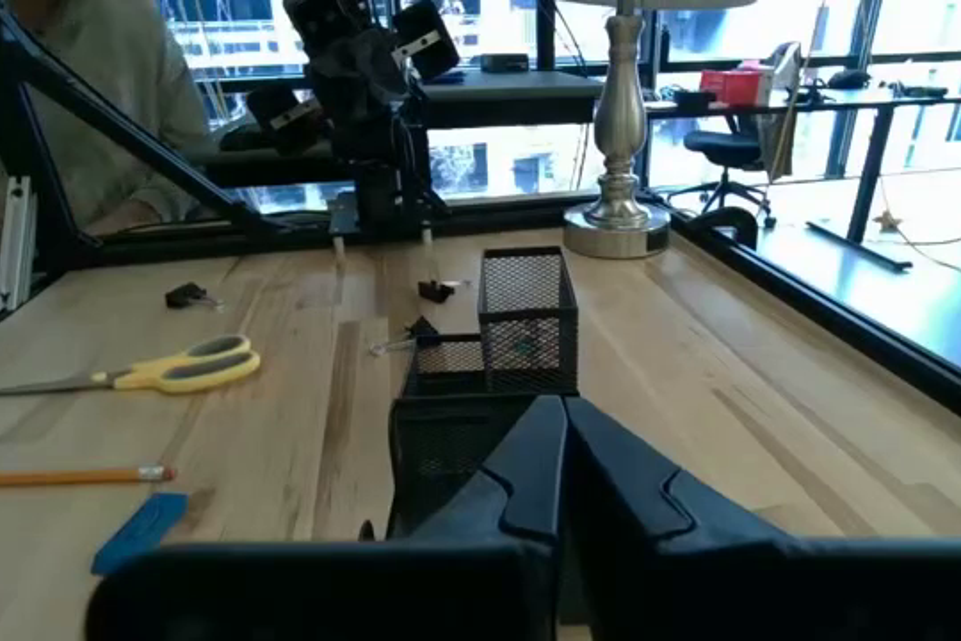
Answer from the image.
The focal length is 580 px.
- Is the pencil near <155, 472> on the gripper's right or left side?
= left
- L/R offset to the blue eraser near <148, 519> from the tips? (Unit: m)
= left: 0.206
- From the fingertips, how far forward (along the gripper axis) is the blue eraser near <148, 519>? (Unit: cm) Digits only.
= 15.3
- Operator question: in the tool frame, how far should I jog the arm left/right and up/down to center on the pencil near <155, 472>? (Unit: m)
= left: 0.222 / down: 0.146
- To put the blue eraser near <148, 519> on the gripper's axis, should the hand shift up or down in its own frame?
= down
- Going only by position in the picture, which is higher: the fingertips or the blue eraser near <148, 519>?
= the fingertips
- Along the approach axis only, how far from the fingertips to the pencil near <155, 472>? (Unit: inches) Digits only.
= 7.4
